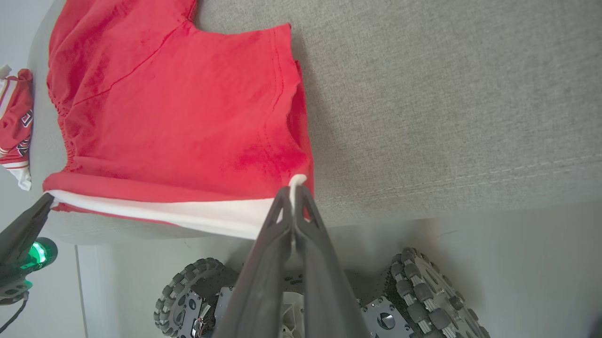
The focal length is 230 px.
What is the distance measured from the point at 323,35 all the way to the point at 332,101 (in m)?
0.047

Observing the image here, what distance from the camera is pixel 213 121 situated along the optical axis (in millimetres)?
197

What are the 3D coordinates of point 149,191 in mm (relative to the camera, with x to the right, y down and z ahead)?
(-138, 4, 203)

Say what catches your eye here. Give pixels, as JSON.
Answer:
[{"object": "wheels", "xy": [423, 291]}]

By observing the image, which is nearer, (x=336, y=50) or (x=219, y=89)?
(x=336, y=50)

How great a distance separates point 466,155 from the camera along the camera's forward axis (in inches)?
5.66

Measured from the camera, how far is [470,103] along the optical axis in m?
0.139

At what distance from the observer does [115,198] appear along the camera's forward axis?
0.212 m

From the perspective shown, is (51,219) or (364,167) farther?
(51,219)

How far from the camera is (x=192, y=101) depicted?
0.672 ft

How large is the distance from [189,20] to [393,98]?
0.195 m

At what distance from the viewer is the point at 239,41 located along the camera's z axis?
7.32 inches

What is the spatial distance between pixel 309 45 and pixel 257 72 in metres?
0.046

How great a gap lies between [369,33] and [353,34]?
1.1cm

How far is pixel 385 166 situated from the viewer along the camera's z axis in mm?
163

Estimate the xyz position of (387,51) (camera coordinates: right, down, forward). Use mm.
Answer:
(57, -91, 152)

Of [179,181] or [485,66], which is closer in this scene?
[485,66]

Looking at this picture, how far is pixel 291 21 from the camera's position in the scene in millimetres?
173
